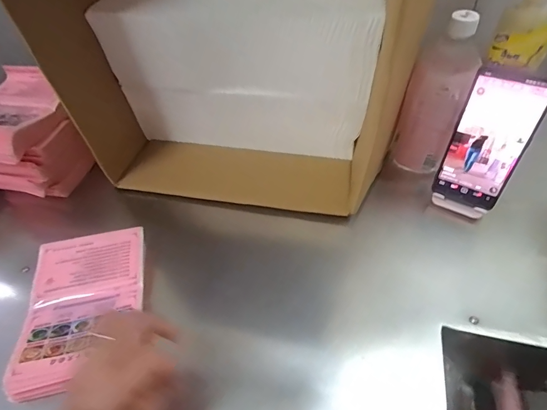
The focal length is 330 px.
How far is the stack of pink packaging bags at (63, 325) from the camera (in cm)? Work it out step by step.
Endpoints: (141, 227), (10, 401)
True size ≈ 24.0 cm
Size in pixels = √((141 - 10)² + (401 - 227)²) = 218 px
Depth = focal length · true size / size in pixels = 330 · 24.0 / 218 = 36.3 cm
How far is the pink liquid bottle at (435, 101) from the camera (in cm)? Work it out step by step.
Endpoints: (471, 10), (403, 169)
True size ≈ 22.8 cm
Size in pixels = √((471 - 403)² + (169 - 10)²) = 173 px
Depth = focal length · true size / size in pixels = 330 · 22.8 / 173 = 43.5 cm
